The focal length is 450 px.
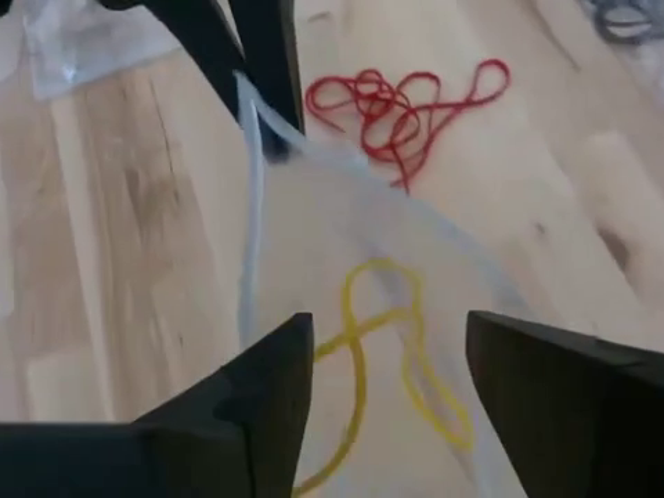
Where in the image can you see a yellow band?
[360,367]

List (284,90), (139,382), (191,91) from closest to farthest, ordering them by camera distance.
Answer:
(284,90)
(139,382)
(191,91)

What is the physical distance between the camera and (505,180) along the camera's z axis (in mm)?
275

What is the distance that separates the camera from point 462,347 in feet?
0.815

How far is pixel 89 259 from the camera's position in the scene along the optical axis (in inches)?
11.80

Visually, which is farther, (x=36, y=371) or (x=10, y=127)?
(x=10, y=127)

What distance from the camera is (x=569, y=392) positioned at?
67 millimetres

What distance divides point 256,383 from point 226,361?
0.206m

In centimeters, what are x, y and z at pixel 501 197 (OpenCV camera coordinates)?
(10.4, -3.2, 27.2)

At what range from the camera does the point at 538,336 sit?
0.247ft

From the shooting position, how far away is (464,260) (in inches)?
10.37

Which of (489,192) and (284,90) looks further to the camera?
(489,192)

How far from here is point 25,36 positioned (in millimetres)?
370

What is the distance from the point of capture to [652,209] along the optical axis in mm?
256

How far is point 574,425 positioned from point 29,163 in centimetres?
37.8

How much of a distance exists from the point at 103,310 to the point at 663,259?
338 mm

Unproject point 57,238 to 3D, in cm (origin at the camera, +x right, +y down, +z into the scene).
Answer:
(-18.5, -0.7, 30.8)

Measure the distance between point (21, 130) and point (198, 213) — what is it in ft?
0.537
